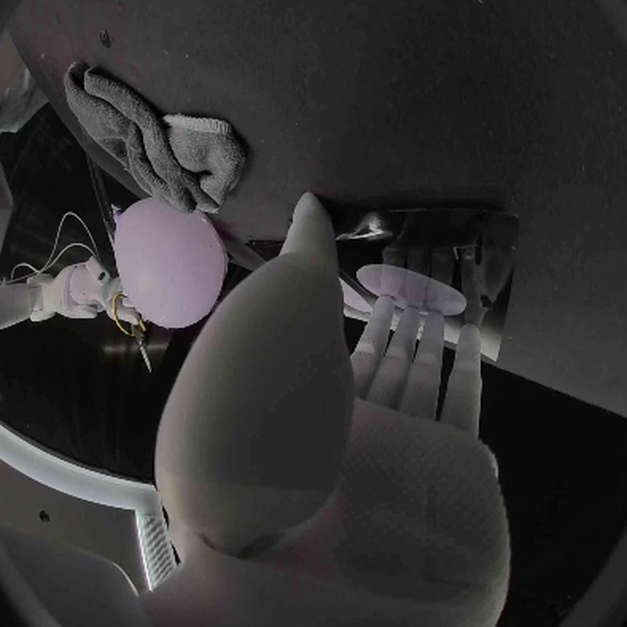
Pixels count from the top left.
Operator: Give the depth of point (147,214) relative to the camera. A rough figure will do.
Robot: Maybe 22cm.
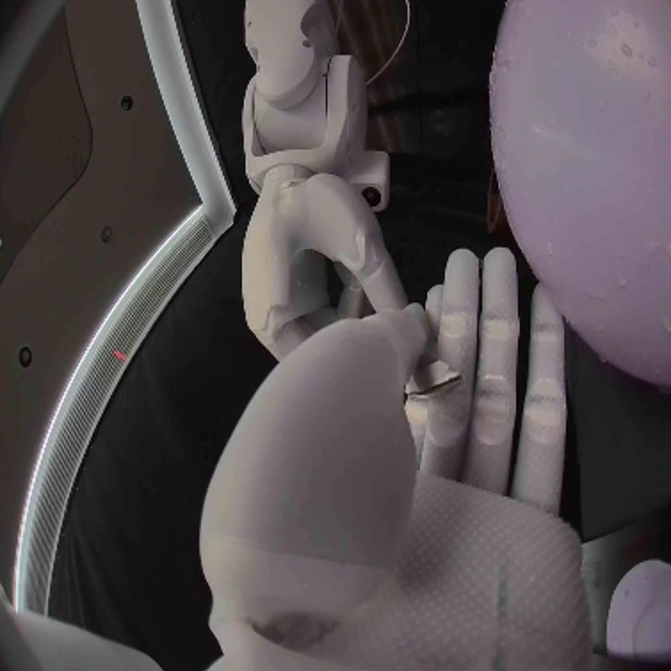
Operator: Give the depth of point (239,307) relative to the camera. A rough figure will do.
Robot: Maybe 99cm.
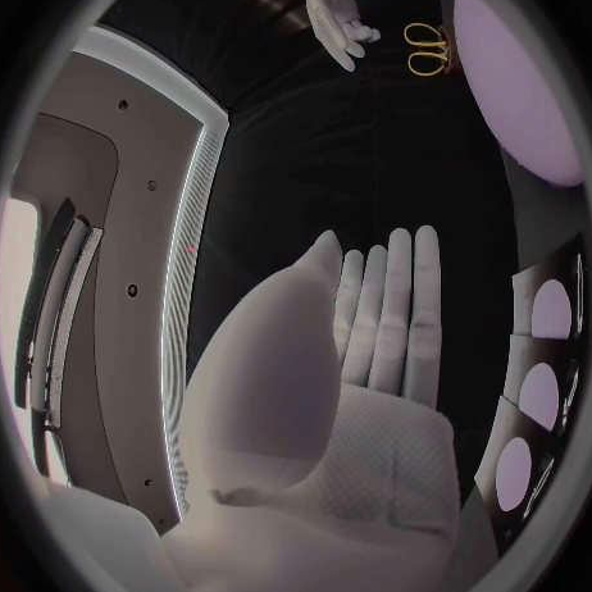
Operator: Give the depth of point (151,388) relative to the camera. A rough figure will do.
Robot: Maybe 97cm.
